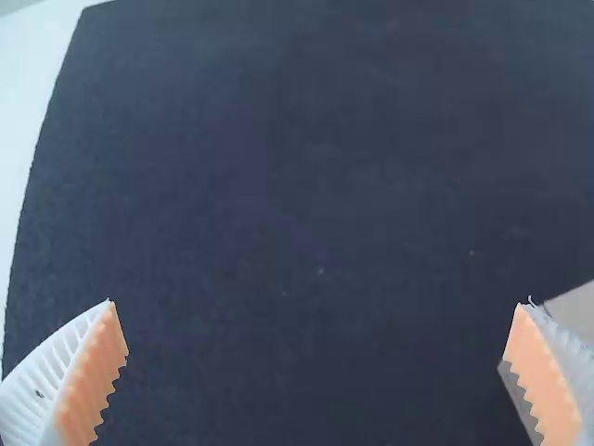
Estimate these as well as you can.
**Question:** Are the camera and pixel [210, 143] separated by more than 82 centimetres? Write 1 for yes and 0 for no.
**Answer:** 0

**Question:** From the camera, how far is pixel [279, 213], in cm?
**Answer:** 44.5 centimetres

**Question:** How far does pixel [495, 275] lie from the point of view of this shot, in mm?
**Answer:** 407 millimetres

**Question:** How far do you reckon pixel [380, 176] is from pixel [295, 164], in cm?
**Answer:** 8.0 centimetres

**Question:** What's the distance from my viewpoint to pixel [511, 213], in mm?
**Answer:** 450 millimetres

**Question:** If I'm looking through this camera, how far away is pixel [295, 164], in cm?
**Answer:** 48.1 centimetres

